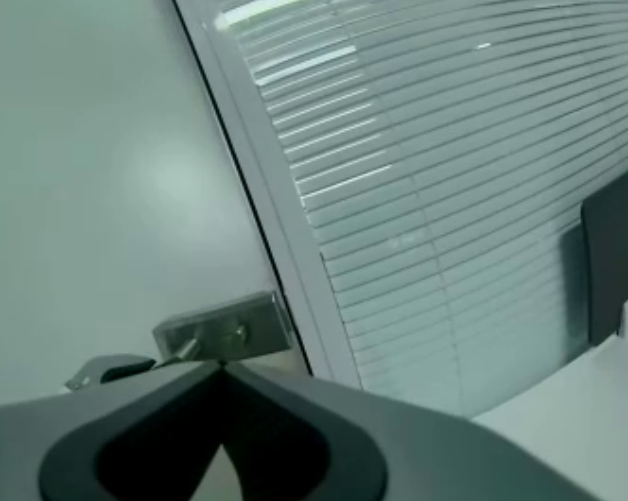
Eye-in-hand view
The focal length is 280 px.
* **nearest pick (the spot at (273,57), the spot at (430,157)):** The spot at (273,57).
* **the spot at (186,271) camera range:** 14 in.
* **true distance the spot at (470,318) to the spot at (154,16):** 25 in.
